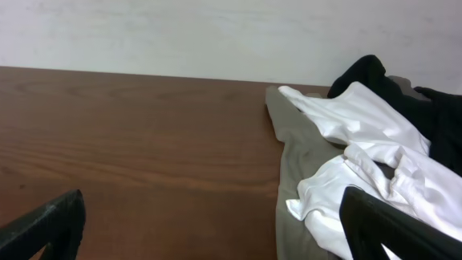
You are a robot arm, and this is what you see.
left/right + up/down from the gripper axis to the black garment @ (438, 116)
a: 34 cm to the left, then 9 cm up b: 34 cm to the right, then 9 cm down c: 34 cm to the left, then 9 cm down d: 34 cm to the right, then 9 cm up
b
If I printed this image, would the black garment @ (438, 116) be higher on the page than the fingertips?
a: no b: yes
b
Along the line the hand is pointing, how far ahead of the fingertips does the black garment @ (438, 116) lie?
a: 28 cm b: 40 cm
a
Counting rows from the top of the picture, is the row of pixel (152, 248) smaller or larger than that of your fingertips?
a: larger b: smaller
a
